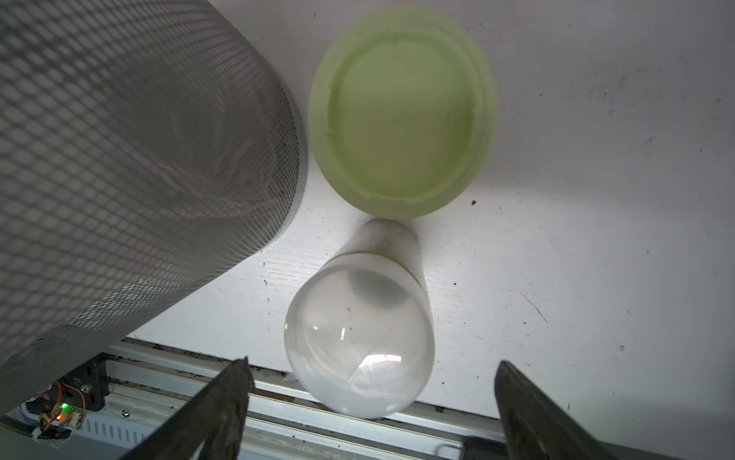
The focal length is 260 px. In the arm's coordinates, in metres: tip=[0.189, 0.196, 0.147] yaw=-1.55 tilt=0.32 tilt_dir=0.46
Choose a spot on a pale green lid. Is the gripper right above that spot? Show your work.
Pale green lid: pixel (402, 111)
Spot straight below the gripper: (376, 351)
Offset right in the image ≈ 0.008 m
Offset up in the image ≈ 0.094 m
Image right, in the arm's axes = (cos(yaw), sin(yaw)) = (cos(-1.55), sin(-1.55)) = (0.021, -1.000)
Image up, in the arm's axes = (-sin(yaw), cos(yaw)) = (1.000, 0.021)
Move = offset right × image right + offset up × image up = 0.008 × (0.021, -1.000) + 0.094 × (1.000, 0.021) = (0.094, -0.006) m
Goal = tip + move = (0.189, 0.196) + (0.094, -0.006) = (0.283, 0.190) m
Distance to move = √(0.094² + (-0.006)²) = 0.094 m
Lined up (within 0.02 m)? 0.094 ≥ 0.02, so no
